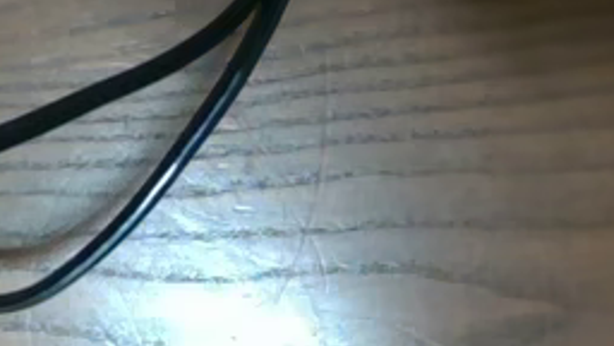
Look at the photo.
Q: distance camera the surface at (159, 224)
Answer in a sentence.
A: The distance between the camera and the surface at (159, 224) comes out to 16.5 centimeters.
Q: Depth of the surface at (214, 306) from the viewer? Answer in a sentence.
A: The depth of the surface at (214, 306) is 17.2 centimeters.
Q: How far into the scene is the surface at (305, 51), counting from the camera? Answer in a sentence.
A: The surface at (305, 51) sits 15.4 centimeters from the camera.
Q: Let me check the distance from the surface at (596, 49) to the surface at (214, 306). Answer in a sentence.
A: Measured in 3D, the distance from the surface at (596, 49) to the surface at (214, 306) is 9.1 centimeters.
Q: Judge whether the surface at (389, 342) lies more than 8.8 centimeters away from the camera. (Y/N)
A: Y
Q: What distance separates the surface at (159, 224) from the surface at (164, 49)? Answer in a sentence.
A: Between the surface at (159, 224) and the surface at (164, 49), the distance is 3.8 centimeters.
